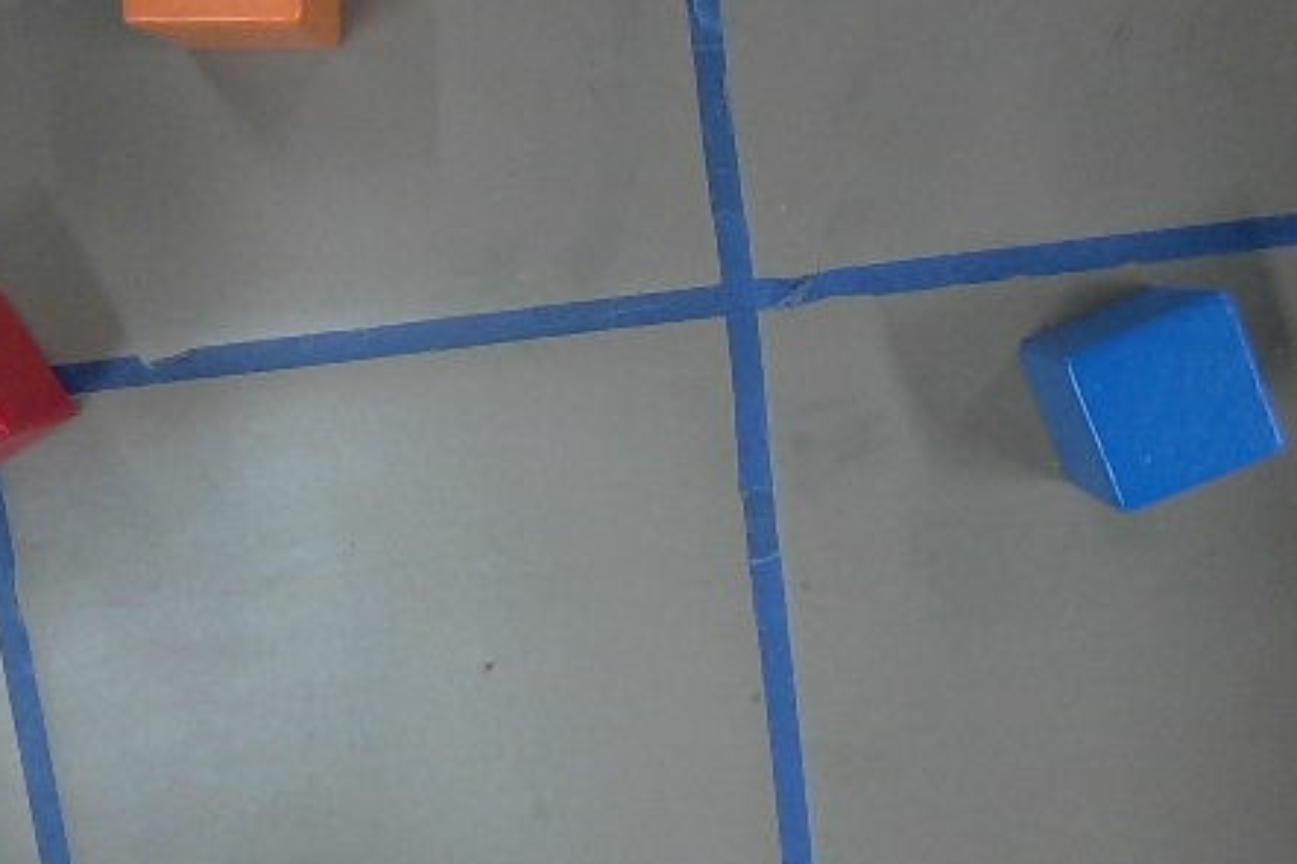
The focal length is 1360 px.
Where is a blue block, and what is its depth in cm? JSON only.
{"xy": [1149, 388], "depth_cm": 37.9}
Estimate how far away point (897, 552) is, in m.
0.437
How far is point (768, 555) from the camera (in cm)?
43.8
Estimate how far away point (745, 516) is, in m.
0.436
